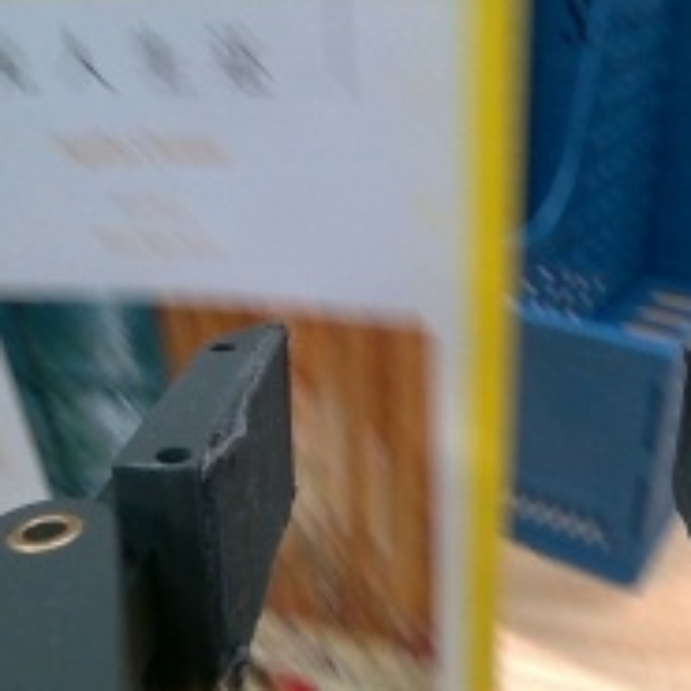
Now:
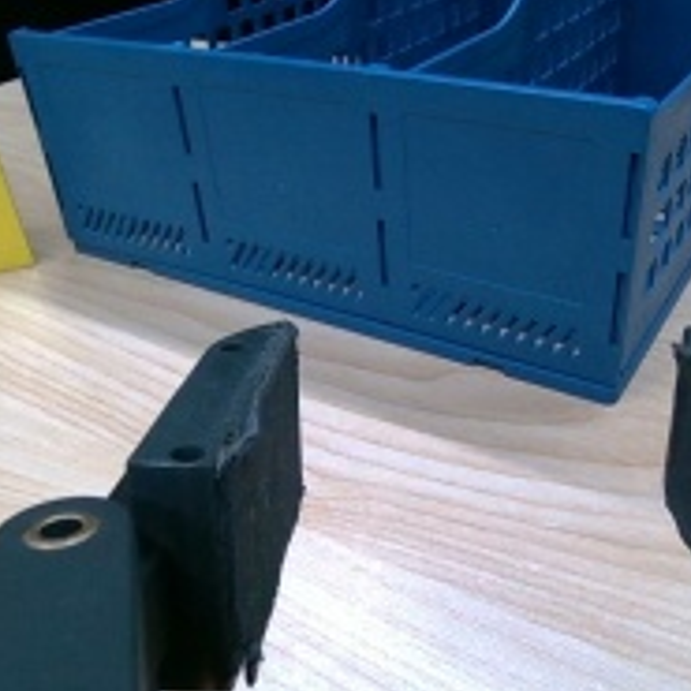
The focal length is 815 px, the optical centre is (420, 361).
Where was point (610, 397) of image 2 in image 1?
[630, 583]
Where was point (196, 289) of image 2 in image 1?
hidden
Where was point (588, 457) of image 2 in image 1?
[610, 644]
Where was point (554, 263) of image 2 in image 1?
[585, 465]
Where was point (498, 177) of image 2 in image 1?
[538, 389]
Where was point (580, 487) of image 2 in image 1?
[603, 676]
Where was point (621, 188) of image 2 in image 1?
[646, 413]
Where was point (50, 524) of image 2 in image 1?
on the gripper
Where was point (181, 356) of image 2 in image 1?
hidden
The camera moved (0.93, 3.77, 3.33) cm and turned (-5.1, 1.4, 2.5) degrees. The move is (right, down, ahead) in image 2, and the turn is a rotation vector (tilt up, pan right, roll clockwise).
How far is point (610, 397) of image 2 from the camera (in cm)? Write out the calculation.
Same point in image 1: (630, 583)
Lens distortion: small
Corrected for the turn = (630, 583) rotated by (5.1, -1.4, -2.5) degrees = (613, 497)
Shift in y = 497 - 397 = 100 px
Pixels from centre = 497 - 361 = 136 px
Depth = (focal length · move down - pixels from centre · move ahead) / shift = (815 · 3.77 - 136 · 3.33) / 100 = (3072.55 - 452.88) / 100 = 2619.67 / 100 = 26.2 cm
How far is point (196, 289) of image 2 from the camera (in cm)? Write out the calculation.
Same point in image 1: hidden, so can't triangulate
Depth ≈ 33.1 cm
